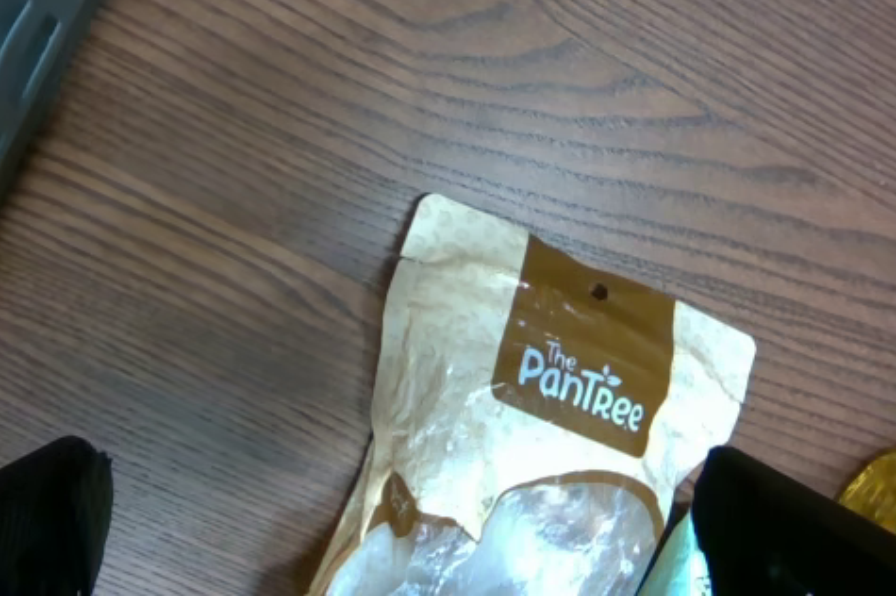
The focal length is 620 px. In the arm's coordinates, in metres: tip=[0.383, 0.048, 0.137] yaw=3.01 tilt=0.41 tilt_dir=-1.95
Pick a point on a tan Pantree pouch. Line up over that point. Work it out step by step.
Tan Pantree pouch: pixel (563, 380)
Spot straight below the gripper: (351, 323)
Gap right in the picture ≈ 0.073 m
Gap up in the picture ≈ -0.016 m
Picture right, in the arm's axes = (cos(yaw), sin(yaw)) = (cos(3.01), sin(3.01)) = (-0.991, 0.131)
Picture up, in the arm's axes = (-sin(yaw), cos(yaw)) = (-0.131, -0.991)
Move = gap right × picture right + gap up × picture up = 0.073 × (-0.991, 0.131) + (-0.016) × (-0.131, -0.991) = (-0.070, 0.025) m
Goal = tip + move = (0.383, 0.048) + (-0.070, 0.025) = (0.313, 0.073) m
Length of the move = √((-0.070)² + 0.025²) = 0.074 m
Already lined up (within 0.02 m)? 0.074 ≥ 0.02, so no
